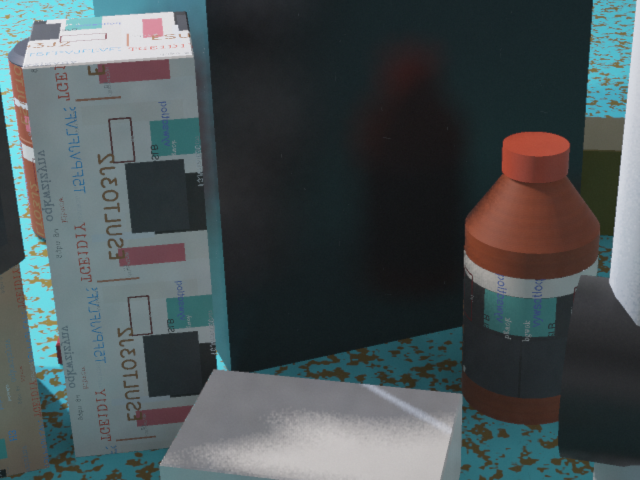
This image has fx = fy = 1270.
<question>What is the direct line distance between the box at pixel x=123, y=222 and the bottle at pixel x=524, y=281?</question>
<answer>It comes to 18.1 cm.</answer>
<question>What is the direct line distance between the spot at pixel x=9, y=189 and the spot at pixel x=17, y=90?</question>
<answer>It comes to 28.4 cm.</answer>
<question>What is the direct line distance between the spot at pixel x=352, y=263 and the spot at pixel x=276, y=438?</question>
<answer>It comes to 14.5 cm.</answer>
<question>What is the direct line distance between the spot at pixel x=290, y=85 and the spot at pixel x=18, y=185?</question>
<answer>It comes to 35.0 cm.</answer>
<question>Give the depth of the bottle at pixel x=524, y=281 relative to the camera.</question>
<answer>Approximately 57.6 cm.</answer>
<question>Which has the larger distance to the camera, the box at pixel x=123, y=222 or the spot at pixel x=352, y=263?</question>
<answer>The farther one is the spot at pixel x=352, y=263.</answer>
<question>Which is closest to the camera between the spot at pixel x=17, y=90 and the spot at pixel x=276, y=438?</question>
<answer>I'd say the spot at pixel x=276, y=438.</answer>
